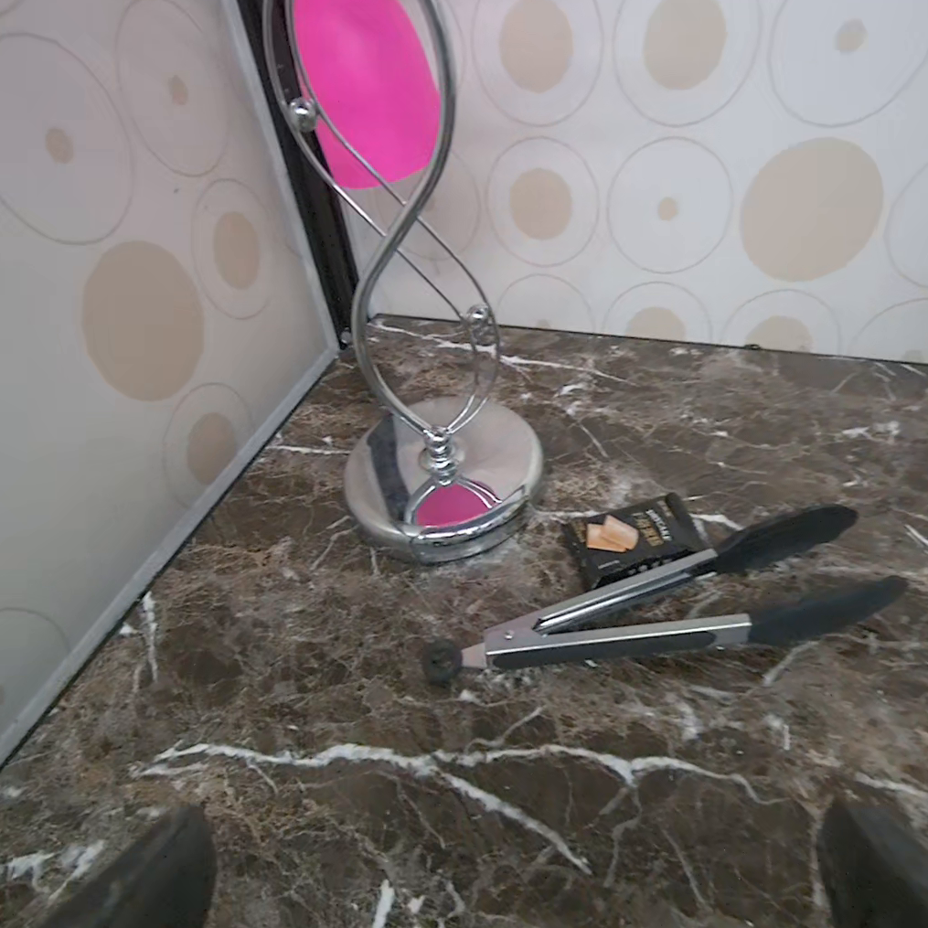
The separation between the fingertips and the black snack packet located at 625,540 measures 29 centimeters.
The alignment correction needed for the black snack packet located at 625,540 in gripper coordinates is 7 centimeters right and 11 centimeters down.
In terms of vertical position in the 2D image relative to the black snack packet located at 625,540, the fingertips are further down.
